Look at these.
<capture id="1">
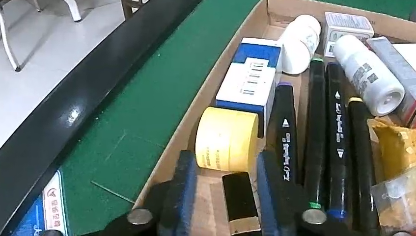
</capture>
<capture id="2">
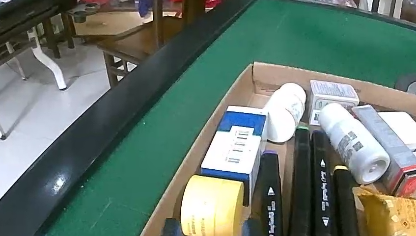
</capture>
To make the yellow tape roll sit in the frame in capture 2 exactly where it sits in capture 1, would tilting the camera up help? No.
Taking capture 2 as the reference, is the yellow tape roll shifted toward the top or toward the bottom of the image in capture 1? Toward the top.
